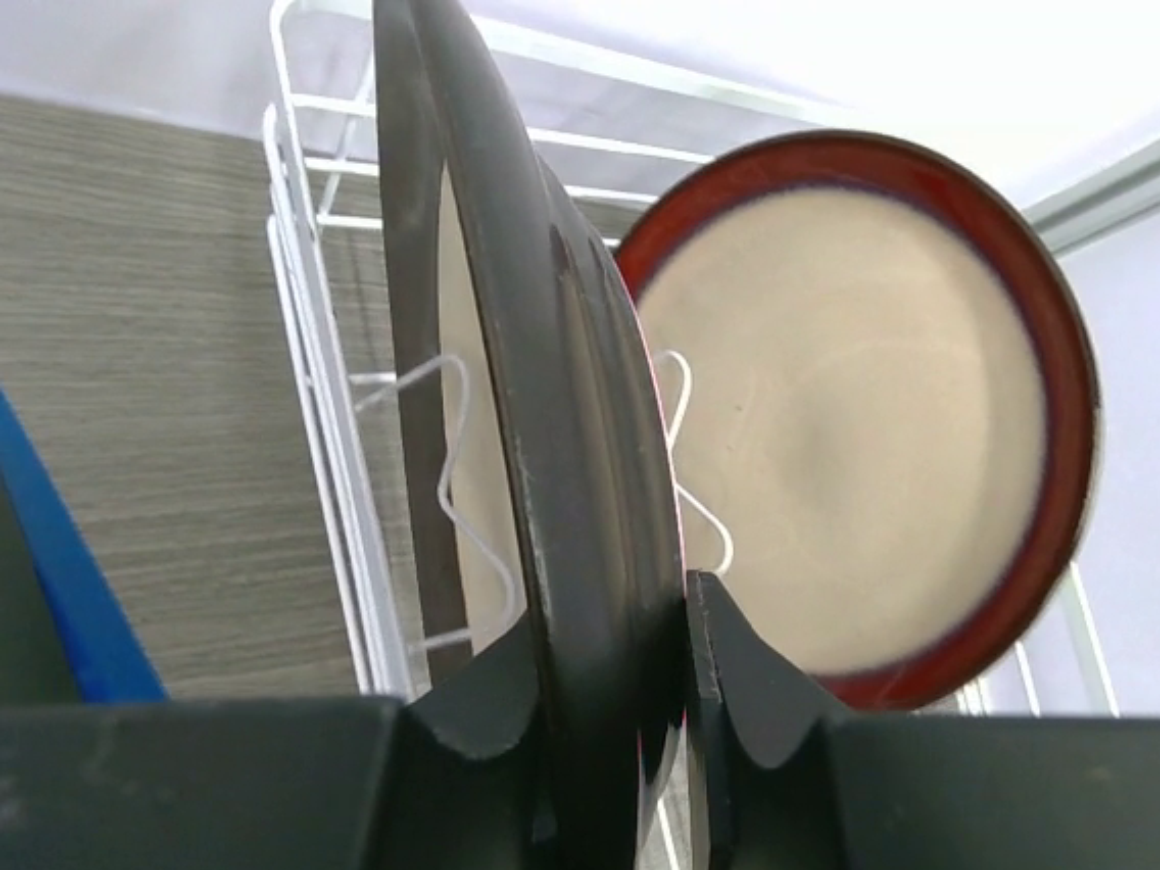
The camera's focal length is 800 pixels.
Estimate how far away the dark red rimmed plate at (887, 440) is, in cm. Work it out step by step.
Real size: about 18.4 cm
Edges: (763, 144), (999, 656)
Apparent size = sqrt((999 - 763)^2 + (656 - 144)^2) = 564 px
Distance = focal length * real size / apparent size = 800 * 18.4 / 564 = 26.1 cm
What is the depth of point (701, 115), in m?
0.341
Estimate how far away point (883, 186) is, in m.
0.255
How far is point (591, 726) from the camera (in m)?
0.083
